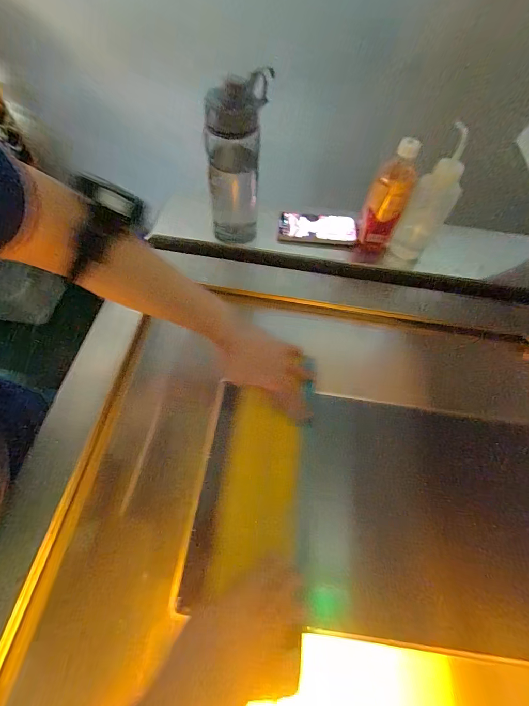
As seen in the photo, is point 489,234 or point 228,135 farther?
point 489,234

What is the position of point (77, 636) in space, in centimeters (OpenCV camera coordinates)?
(-33.1, 50.1, 55.0)

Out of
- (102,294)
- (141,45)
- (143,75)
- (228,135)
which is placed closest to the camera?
(102,294)

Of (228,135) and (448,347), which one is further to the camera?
(448,347)

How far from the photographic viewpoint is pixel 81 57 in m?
1.034

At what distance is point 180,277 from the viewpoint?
40.8cm

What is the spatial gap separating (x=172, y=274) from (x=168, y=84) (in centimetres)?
91.7

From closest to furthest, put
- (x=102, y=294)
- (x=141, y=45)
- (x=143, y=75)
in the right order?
1. (x=102, y=294)
2. (x=141, y=45)
3. (x=143, y=75)

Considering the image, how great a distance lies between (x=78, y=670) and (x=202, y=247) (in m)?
0.770

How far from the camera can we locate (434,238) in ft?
1.999

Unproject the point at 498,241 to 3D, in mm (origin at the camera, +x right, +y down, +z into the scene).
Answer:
(445, -212, 592)

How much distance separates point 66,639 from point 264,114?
1.012 meters

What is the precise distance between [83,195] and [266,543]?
620 millimetres

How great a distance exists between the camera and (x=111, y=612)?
579 mm

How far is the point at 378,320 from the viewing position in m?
0.609

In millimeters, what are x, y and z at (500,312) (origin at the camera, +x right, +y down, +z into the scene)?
(448, -76, 590)

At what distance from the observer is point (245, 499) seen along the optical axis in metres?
0.623

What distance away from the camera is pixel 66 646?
0.539 metres

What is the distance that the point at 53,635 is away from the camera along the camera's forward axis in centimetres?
55.1

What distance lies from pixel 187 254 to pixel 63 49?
39.99 inches

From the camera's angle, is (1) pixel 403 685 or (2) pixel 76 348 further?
(1) pixel 403 685

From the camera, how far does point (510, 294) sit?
1.958 feet

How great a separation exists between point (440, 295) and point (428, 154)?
248mm
